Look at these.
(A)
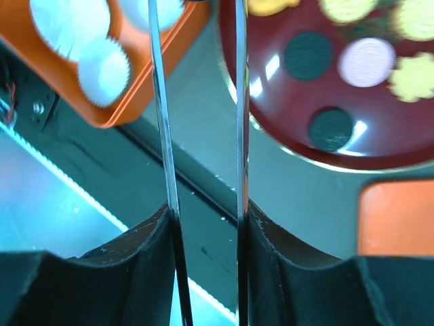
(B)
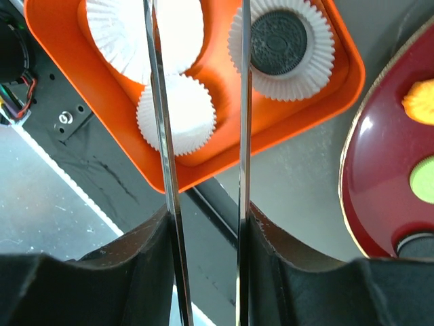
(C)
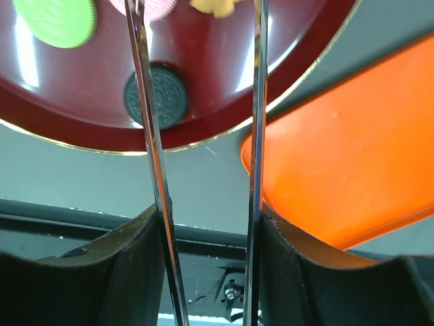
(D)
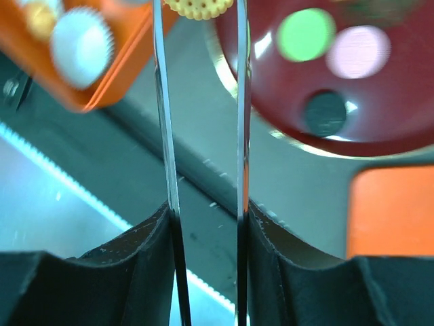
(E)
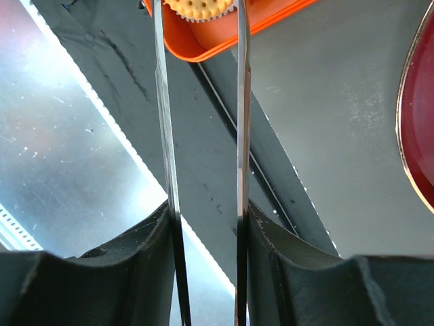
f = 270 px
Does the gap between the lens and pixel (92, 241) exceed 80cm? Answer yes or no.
no
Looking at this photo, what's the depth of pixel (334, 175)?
25.4cm
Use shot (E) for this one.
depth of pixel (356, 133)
22.9cm
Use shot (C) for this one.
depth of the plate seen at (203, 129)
20.0cm
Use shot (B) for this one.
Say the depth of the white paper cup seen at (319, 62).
19.2cm
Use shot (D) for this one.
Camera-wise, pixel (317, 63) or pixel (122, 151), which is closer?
pixel (317, 63)
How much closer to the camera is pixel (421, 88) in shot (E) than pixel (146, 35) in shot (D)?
5.1cm
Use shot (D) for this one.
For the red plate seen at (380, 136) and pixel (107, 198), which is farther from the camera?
pixel (107, 198)
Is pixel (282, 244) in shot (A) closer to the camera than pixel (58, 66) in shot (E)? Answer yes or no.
yes
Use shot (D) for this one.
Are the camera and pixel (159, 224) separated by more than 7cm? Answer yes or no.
yes
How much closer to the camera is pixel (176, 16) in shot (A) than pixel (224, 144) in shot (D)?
4.4cm
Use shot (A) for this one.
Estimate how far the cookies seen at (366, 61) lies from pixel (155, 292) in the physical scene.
27.8cm
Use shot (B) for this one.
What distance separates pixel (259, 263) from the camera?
8.1cm
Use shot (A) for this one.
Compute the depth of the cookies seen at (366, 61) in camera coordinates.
25.5cm
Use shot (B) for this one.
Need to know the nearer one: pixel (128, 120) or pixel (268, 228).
pixel (268, 228)
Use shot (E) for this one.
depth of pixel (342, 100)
22.0cm
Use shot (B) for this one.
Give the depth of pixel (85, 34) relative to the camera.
24.1cm
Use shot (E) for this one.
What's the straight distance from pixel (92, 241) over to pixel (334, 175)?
39.0cm
